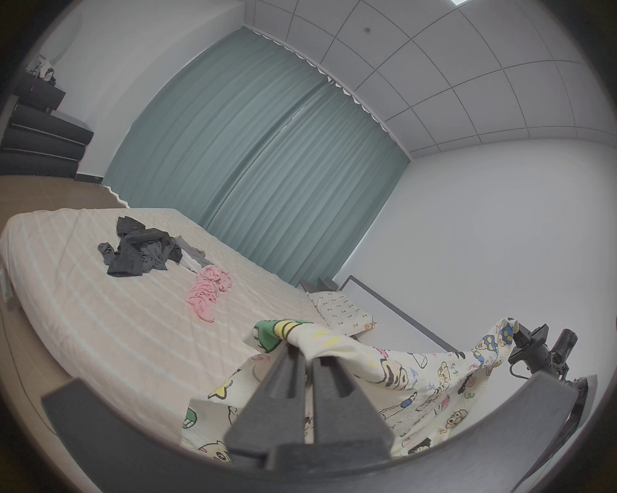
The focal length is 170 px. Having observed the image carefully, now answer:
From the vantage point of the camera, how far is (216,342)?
18.65 inches

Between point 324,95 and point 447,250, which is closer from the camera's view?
point 447,250

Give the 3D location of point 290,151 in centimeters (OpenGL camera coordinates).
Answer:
(-19.6, 108.1, -173.4)

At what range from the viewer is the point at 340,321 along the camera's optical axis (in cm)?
125.9

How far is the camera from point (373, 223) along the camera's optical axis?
217.5 cm

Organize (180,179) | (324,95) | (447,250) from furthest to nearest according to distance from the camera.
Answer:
1. (324,95)
2. (180,179)
3. (447,250)

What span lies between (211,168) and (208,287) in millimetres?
1482

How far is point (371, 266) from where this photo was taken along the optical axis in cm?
176.8

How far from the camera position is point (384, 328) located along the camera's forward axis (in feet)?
3.81

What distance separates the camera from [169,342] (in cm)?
34.3

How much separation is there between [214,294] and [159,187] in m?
1.68

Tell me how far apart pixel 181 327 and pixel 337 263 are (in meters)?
1.94

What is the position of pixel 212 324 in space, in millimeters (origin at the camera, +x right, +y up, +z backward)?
(-356, -297, -538)

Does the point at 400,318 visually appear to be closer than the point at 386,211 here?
Yes

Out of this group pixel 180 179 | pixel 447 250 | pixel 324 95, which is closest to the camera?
pixel 447 250

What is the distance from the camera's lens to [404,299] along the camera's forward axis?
1188 millimetres

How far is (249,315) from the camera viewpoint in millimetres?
757

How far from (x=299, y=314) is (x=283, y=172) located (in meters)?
1.48

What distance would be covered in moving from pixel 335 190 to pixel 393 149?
120.4 centimetres

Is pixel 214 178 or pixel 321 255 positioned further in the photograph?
pixel 321 255

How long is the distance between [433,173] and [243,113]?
7.760 feet

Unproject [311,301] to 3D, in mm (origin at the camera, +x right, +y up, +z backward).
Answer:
(39, -547, -1584)

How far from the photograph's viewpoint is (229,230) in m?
1.73
